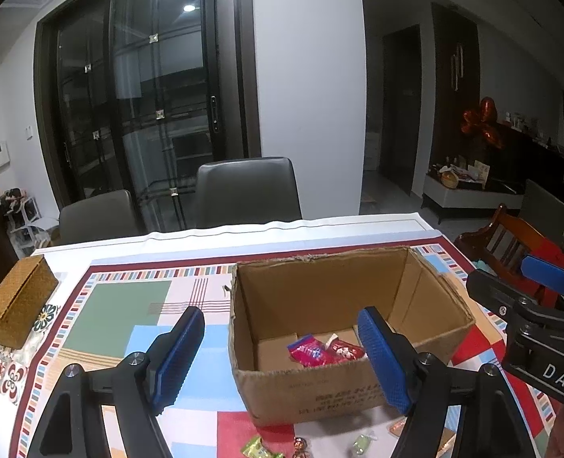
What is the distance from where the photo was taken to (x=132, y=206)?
728mm

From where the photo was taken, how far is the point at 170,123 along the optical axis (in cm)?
126.4

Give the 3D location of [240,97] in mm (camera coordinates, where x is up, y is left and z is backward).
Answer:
(714, 221, -1181)

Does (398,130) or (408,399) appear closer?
(408,399)

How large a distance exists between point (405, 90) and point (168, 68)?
262.6cm

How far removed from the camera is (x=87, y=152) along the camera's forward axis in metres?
1.283

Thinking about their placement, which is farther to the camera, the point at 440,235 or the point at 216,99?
the point at 216,99

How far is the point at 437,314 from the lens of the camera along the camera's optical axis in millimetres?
237

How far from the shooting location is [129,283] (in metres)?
0.467

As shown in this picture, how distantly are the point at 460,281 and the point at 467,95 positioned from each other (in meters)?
2.485

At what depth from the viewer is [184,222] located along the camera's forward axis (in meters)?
1.609

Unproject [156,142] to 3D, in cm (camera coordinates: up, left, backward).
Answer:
(54.6, 76.4, -130.8)

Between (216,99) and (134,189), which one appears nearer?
(216,99)

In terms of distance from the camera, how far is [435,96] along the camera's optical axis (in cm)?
180.8

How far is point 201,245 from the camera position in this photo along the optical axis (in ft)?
1.942

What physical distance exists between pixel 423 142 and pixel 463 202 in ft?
2.557

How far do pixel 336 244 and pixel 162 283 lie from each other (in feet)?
1.322

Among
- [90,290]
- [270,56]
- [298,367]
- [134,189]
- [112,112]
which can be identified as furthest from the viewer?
[134,189]

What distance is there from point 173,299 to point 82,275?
1.097 ft

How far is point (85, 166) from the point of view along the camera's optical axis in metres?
1.338

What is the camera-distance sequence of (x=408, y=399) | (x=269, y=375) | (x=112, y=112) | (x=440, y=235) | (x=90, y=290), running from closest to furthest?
(x=408, y=399), (x=269, y=375), (x=90, y=290), (x=440, y=235), (x=112, y=112)

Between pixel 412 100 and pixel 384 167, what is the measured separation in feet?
3.799

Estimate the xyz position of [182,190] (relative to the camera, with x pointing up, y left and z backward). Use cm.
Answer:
(26.0, 64.3, -149.8)
